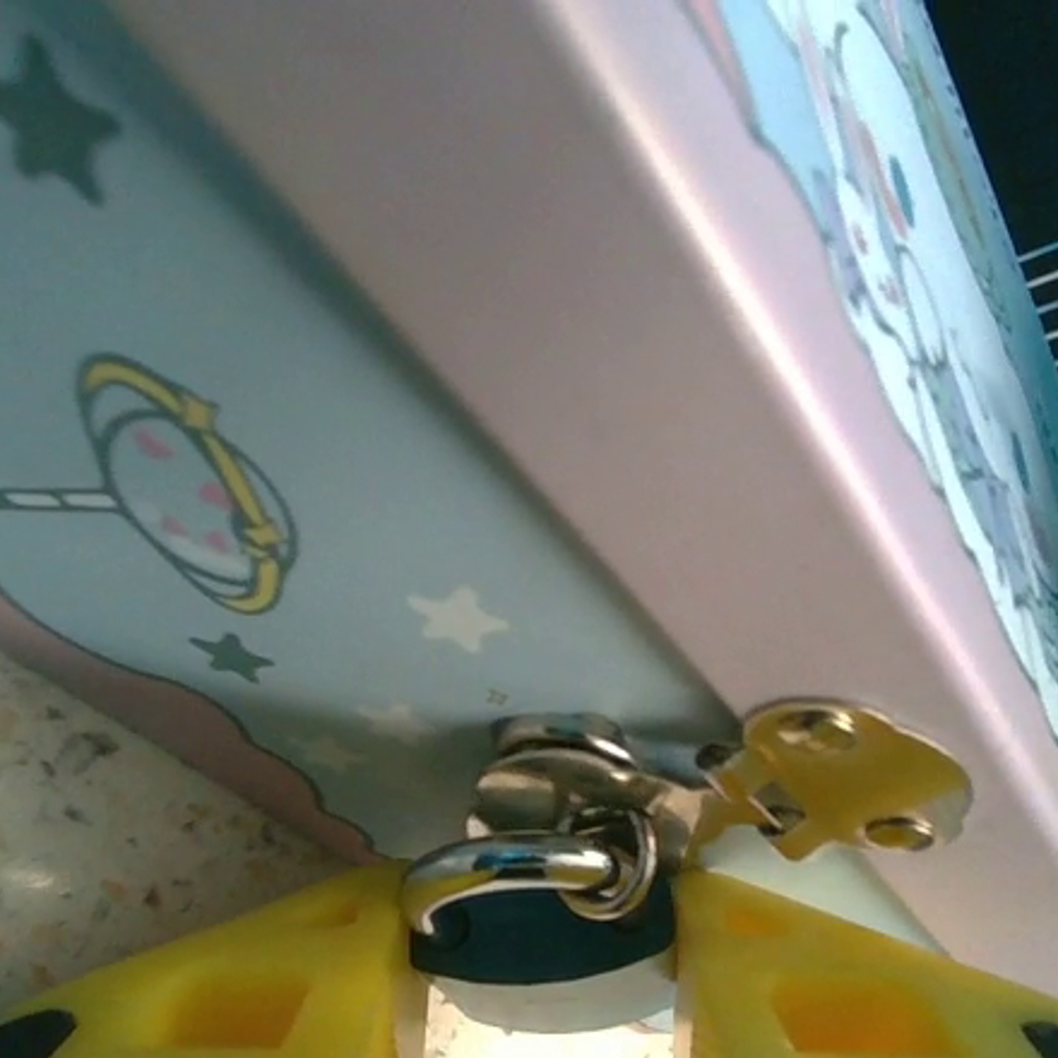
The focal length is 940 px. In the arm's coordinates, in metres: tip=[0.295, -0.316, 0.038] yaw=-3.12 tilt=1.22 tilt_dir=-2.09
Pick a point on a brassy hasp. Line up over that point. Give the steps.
Brassy hasp: pixel (845, 775)
Spot straight below the gripper: (544, 919)
Error right in the image ≈ -0.013 m (measured parallel to the ground, though from here the point appears right of the landing spot)
Error up in the image ≈ 0.006 m
Image right, in the arm's axes = (cos(yaw), sin(yaw)) = (cos(-3.12), sin(-3.12)) = (-1.000, -0.022)
Image up, in the arm's axes = (-sin(yaw), cos(yaw)) = (0.022, -1.000)
Move = error right × image right + error up × image up = -0.013 × (-1.000, -0.022) + 0.006 × (0.022, -1.000) = (0.013, -0.006) m
New position = tip + move = (0.295, -0.316) + (0.013, -0.006) = (0.308, -0.322) m
Length of the move = √(0.013² + (-0.006)²) = 0.014 m
Lined up to begin with (within 0.02 m)? 0.014 < 0.02, so yes
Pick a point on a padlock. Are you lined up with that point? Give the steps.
Padlock: pixel (547, 943)
Spot straight below the gripper: (544, 919)
Error right in the image ≈ -0.010 m
Error up in the image ≈ -0.004 m
Image right, in the arm's axes = (cos(yaw), sin(yaw)) = (cos(-3.12), sin(-3.12)) = (-1.000, -0.022)
Image up, in the arm's axes = (-sin(yaw), cos(yaw)) = (0.022, -1.000)
Move = error right × image right + error up × image up = -0.010 × (-1.000, -0.022) + (-0.004) × (0.022, -1.000) = (0.010, 0.004) m
New position = tip + move = (0.295, -0.316) + (0.010, 0.004) = (0.305, -0.312) m
Length of the move = √(0.010² + 0.004²) = 0.011 m
Lined up (within 0.02 m)? 0.011 < 0.02, so yes
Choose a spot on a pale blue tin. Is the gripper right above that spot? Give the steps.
Pale blue tin: pixel (241, 359)
Spot straight below the gripper: (544, 919)
Error right in the image ≈ -0.057 m
Error up in the image ≈ 0.022 m
Image right, in the arm's axes = (cos(yaw), sin(yaw)) = (cos(-3.12), sin(-3.12)) = (-1.000, -0.022)
Image up, in the arm's axes = (-sin(yaw), cos(yaw)) = (0.022, -1.000)
Move = error right × image right + error up × image up = -0.057 × (-1.000, -0.022) + 0.022 × (0.022, -1.000) = (0.057, -0.021) m
New position = tip + move = (0.295, -0.316) + (0.057, -0.021) = (0.352, -0.337) m
Length of the move = √(0.057² + (-0.021)²) = 0.061 m
Lined up (within 0.02 m)? 0.061 ≥ 0.02, so no
